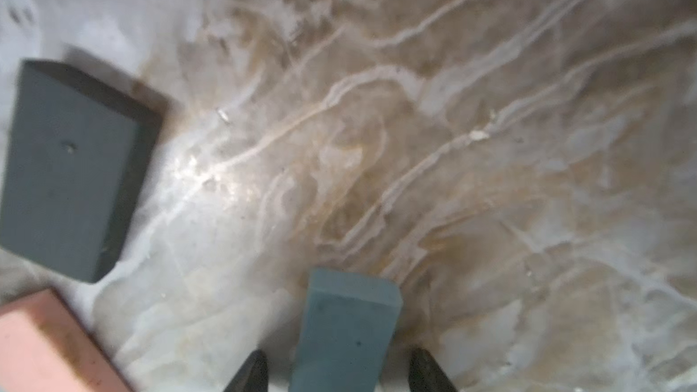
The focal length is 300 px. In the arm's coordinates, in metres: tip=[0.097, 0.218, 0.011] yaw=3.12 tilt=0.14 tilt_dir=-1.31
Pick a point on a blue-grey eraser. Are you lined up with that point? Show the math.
Blue-grey eraser: pixel (343, 346)
Where the gripper would land: (341, 367)
Error right in the picture: about 0.001 m
Error up in the picture: about 0.016 m
Picture right, in the arm's axes = (cos(yaw), sin(yaw)) = (cos(3.12), sin(3.12)) = (-1.000, 0.022)
Picture up, in the arm's axes = (-sin(yaw), cos(yaw)) = (-0.022, -1.000)
Move = error right * picture right + error up * picture up = 0.001 * (-1.000, 0.022) + 0.016 * (-0.022, -1.000) = (-0.001, -0.016) m
New position = tip + move = (0.097, 0.218) + (-0.001, -0.016) = (0.096, 0.202) m
Distance to move = sqrt((-0.001)^2 + (-0.016)^2) = 0.016 m
Lined up (within 0.02 m)? 0.016 < 0.02, so yes
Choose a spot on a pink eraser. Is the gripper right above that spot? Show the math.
Pink eraser: pixel (44, 365)
Where the gripper would land: (341, 367)
Error right in the picture: about -0.084 m
Error up in the picture: about 0.008 m
Picture right, in the arm's axes = (cos(yaw), sin(yaw)) = (cos(3.12), sin(3.12)) = (-1.000, 0.022)
Picture up, in the arm's axes = (-sin(yaw), cos(yaw)) = (-0.022, -1.000)
Move = error right * picture right + error up * picture up = -0.084 * (-1.000, 0.022) + 0.008 * (-0.022, -1.000) = (0.084, -0.010) m
New position = tip + move = (0.097, 0.218) + (0.084, -0.010) = (0.181, 0.208) m
Distance to move = sqrt(0.084^2 + (-0.010)^2) = 0.085 m
Lined up (within 0.02 m)? 0.085 >= 0.02, so no
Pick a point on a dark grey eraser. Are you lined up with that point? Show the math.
Dark grey eraser: pixel (65, 170)
Where the gripper would land: (341, 367)
Error right in the picture: about -0.061 m
Error up in the picture: about 0.062 m
Picture right, in the arm's axes = (cos(yaw), sin(yaw)) = (cos(3.12), sin(3.12)) = (-1.000, 0.022)
Picture up, in the arm's axes = (-sin(yaw), cos(yaw)) = (-0.022, -1.000)
Move = error right * picture right + error up * picture up = -0.061 * (-1.000, 0.022) + 0.062 * (-0.022, -1.000) = (0.060, -0.063) m
New position = tip + move = (0.097, 0.218) + (0.060, -0.063) = (0.157, 0.155) m
Distance to move = sqrt(0.060^2 + (-0.063)^2) = 0.087 m
Lined up (within 0.02 m)? 0.087 >= 0.02, so no
